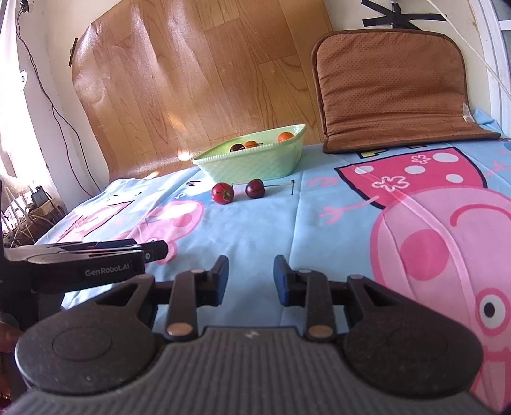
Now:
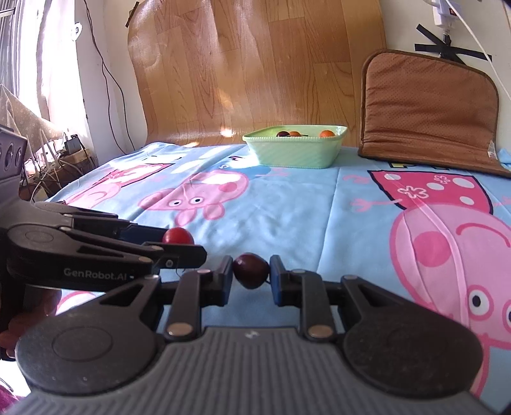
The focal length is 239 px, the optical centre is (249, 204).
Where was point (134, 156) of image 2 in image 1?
[98, 199]
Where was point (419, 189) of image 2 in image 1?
[397, 177]
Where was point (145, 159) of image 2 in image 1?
[108, 200]
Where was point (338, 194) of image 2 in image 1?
[302, 206]
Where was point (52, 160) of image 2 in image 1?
[22, 215]
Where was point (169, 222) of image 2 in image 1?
hidden
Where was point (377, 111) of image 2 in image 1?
[336, 100]
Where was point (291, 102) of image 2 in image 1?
[243, 110]
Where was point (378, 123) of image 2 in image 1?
[339, 112]
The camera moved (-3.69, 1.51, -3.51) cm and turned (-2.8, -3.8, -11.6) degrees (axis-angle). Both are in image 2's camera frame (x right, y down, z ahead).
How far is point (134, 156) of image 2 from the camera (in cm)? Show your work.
In image 1: (98, 199)
Lens distortion: too large to triangulate
Depth ~ 66.8 cm
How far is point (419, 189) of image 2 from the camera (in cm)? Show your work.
In image 1: (397, 177)
Lens distortion: too large to triangulate
Depth ~ 26.2 cm
